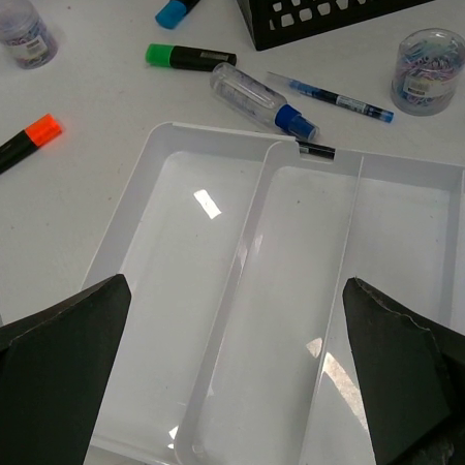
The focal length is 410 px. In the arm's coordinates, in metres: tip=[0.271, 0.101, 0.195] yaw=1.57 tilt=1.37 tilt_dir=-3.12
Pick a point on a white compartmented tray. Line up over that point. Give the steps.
White compartmented tray: pixel (237, 237)
Where the gripper would land: (269, 374)
Offset right in the image ≈ -0.026 m
Offset up in the image ≈ 0.117 m
Image right, in the arm's axes = (cos(yaw), sin(yaw)) = (cos(1.57), sin(1.57)) = (0.001, 1.000)
Image up, in the arm's axes = (-sin(yaw), cos(yaw)) = (-1.000, 0.001)
Move = offset right * image right + offset up * image up = -0.026 * (0.001, 1.000) + 0.117 * (-1.000, 0.001) = (-0.117, -0.026) m
Goal = tip + move = (0.271, 0.101) + (-0.117, -0.026) = (0.154, 0.075) m
Length of the move = sqrt((-0.117)^2 + (-0.026)^2) = 0.120 m
Lined up before the move (within 0.02 m)? 0.120 >= 0.02, so no
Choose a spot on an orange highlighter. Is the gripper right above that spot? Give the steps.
Orange highlighter: pixel (47, 128)
Where the gripper would land: (269, 374)
Offset right in the image ≈ -0.237 m
Offset up in the image ≈ 0.258 m
Image right, in the arm's axes = (cos(yaw), sin(yaw)) = (cos(1.57), sin(1.57)) = (0.001, 1.000)
Image up, in the arm's axes = (-sin(yaw), cos(yaw)) = (-1.000, 0.001)
Move = offset right * image right + offset up * image up = -0.237 * (0.001, 1.000) + 0.258 * (-1.000, 0.001) = (-0.258, -0.237) m
Goal = tip + move = (0.271, 0.101) + (-0.258, -0.237) = (0.013, -0.136) m
Length of the move = sqrt((-0.258)^2 + (-0.237)^2) = 0.350 m
Lined up (within 0.02 m)? 0.350 >= 0.02, so no
